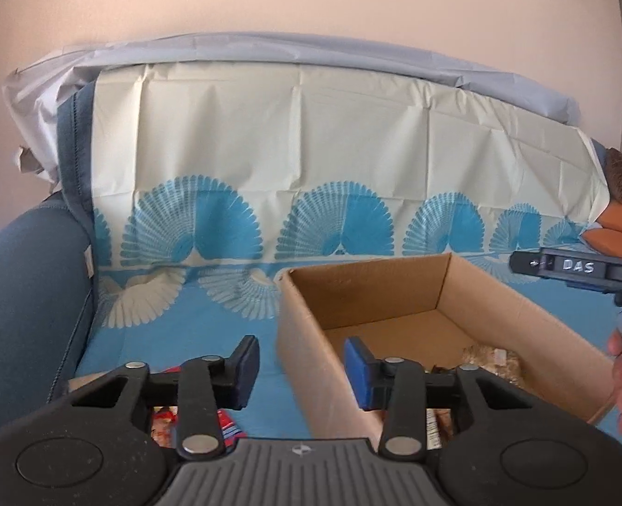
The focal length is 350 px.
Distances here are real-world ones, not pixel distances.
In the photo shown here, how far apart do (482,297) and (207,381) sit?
46.2 cm

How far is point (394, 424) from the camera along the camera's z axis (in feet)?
0.218

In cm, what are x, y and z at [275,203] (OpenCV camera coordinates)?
(-6.7, -9.4, 64.2)

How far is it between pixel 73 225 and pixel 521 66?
4.503 feet

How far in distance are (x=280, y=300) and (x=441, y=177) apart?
0.553 meters

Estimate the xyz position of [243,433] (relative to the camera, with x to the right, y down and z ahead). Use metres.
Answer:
(-0.072, 0.193, 0.329)

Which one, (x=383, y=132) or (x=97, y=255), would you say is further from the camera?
(x=383, y=132)

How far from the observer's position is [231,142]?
605mm

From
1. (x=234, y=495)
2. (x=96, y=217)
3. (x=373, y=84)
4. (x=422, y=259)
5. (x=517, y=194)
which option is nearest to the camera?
(x=234, y=495)

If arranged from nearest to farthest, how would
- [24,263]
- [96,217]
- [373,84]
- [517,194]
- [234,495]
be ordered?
[234,495] → [24,263] → [96,217] → [373,84] → [517,194]

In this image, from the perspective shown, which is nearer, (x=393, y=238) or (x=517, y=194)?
(x=393, y=238)

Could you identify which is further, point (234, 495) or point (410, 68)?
point (410, 68)

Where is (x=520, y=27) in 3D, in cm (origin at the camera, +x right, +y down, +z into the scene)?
(76.0, -81.9, 87.7)

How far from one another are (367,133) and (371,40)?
324mm

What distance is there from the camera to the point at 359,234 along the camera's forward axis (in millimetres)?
722

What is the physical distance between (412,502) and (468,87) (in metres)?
0.979

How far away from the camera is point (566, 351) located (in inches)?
12.44

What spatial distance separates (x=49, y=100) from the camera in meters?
0.479

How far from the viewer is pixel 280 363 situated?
0.445 m

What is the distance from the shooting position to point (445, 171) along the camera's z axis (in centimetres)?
77.5

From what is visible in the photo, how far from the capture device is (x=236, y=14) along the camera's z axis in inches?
26.03

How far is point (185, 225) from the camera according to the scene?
0.578m

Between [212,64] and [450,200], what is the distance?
2.025 ft
